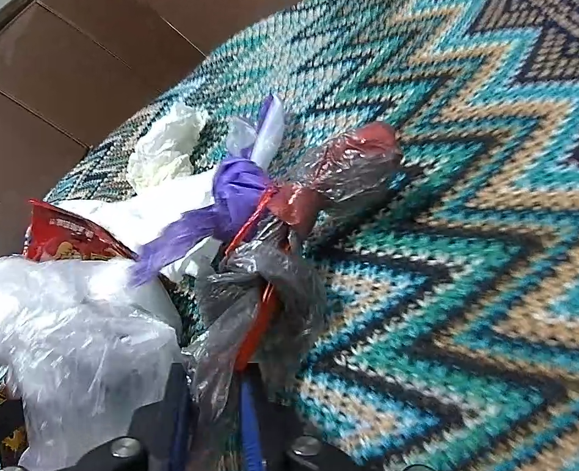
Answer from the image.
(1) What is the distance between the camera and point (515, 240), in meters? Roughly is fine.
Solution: 0.10 meters.
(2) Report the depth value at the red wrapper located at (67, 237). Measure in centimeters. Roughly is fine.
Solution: 16 centimeters.
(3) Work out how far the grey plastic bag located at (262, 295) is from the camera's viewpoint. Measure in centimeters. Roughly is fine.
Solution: 11 centimeters.
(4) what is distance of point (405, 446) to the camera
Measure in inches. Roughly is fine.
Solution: 4 inches.
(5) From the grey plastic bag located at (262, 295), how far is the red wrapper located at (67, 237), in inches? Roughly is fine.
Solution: 5 inches.
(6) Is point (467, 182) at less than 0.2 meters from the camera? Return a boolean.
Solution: True
